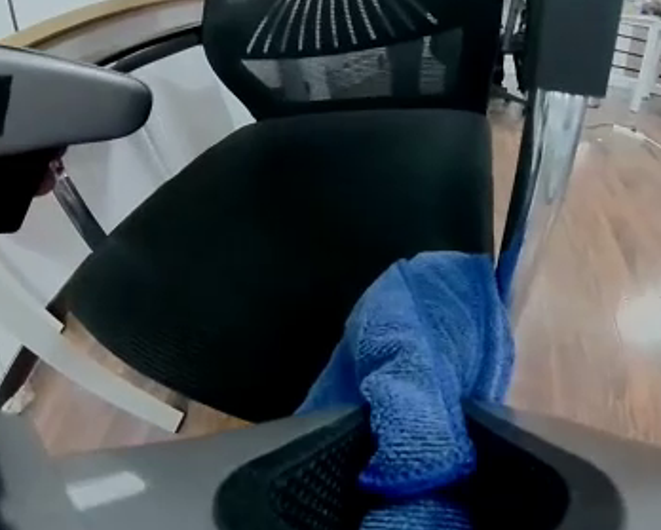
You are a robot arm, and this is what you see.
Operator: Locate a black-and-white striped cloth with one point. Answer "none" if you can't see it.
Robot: none
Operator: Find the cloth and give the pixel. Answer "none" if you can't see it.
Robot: column 413, row 352
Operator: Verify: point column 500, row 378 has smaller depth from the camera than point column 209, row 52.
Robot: yes
